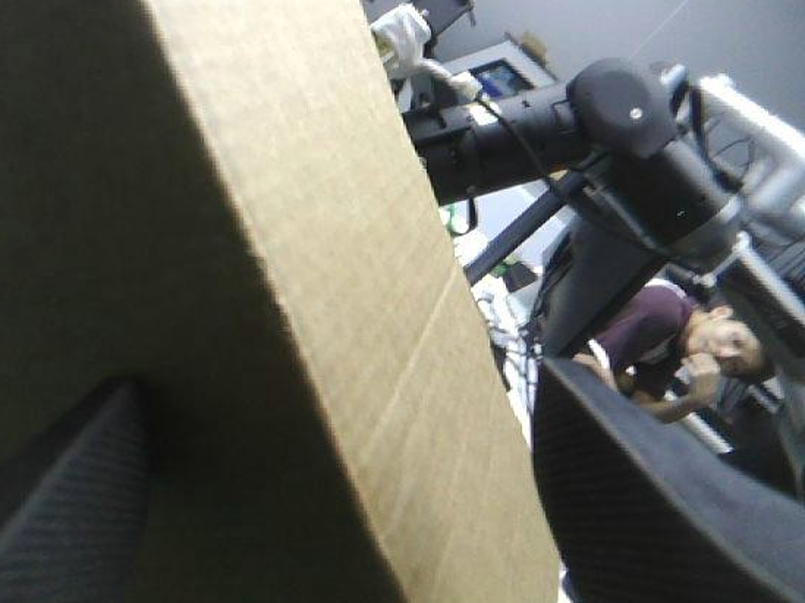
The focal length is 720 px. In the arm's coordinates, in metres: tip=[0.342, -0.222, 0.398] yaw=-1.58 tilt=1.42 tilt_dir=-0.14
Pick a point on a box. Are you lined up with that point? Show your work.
Box: at (162, 209)
Where the gripper would land if lowered vertically: (339, 421)
Gap right in the image ≈ -0.043 m
Gap up in the image ≈ 0.009 m
Image right, in the arm's axes = (cos(yaw), sin(yaw)) = (cos(-1.58), sin(-1.58)) = (-0.009, -1.000)
Image up, in the arm's axes = (-sin(yaw), cos(yaw)) = (1.000, -0.009)
Move = gap right * image right + gap up * image up = -0.043 * (-0.009, -1.000) + 0.009 * (1.000, -0.009) = (0.009, 0.043) m
Target = tip + move = (0.342, -0.222) + (0.009, 0.043) = (0.351, -0.179) m
Length of the move = sqrt(0.009^2 + 0.043^2) = 0.044 m
Lined up (within 0.02 m)? 0.044 >= 0.02, so no
